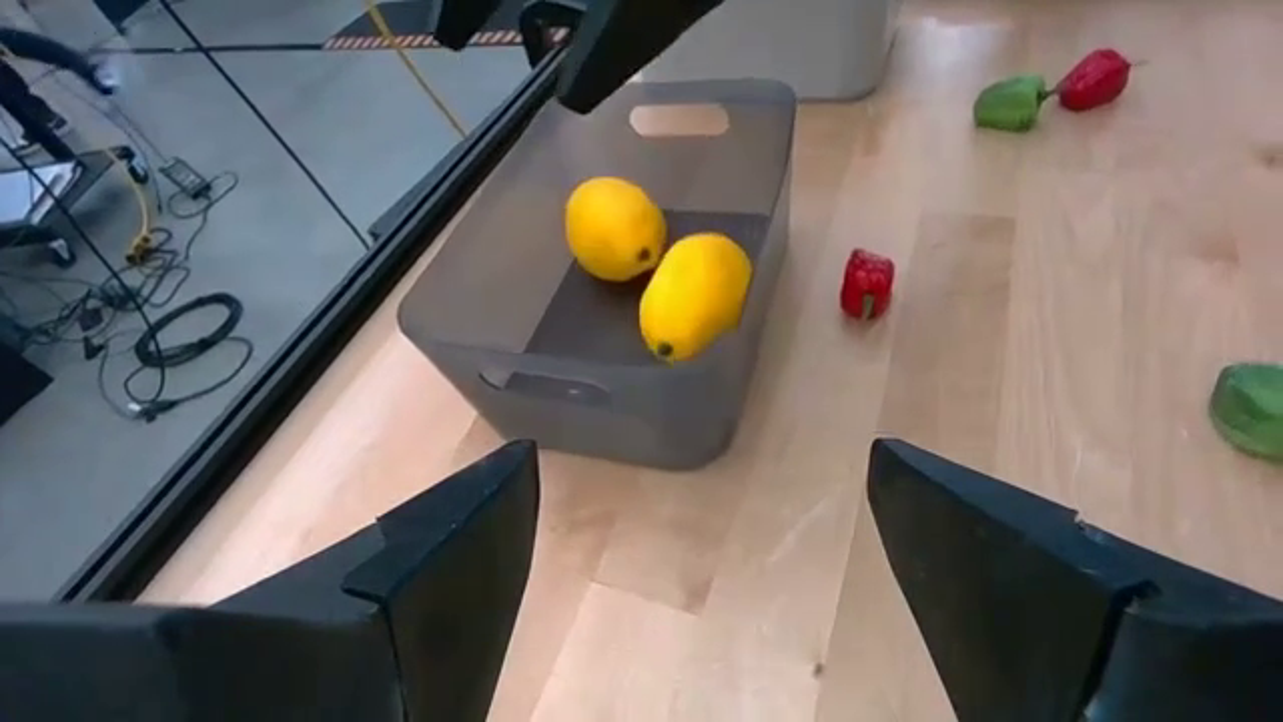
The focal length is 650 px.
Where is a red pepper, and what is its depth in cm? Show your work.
Pixel: (871, 269)
Opposite edges: (861, 317), (873, 256)
Span in the image = sqrt((873 - 861)**2 + (317 - 256)**2) = 62 px
True span ~ 2.9 cm
Distance = focal length * true span / span in the image = 650 * 2.9 / 62 = 30.4 cm
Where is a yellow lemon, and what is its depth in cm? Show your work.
Pixel: (616, 229)
Opposite edges: (615, 179), (615, 279)
Span in the image = 279 - 179 = 100 px
True span ~ 5.3 cm
Distance = focal length * true span / span in the image = 650 * 5.3 / 100 = 34.5 cm
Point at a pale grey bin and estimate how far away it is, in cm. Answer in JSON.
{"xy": [524, 327], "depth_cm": 35.2}
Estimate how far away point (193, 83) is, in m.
3.189
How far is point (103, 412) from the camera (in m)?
1.673
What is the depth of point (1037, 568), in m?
0.067
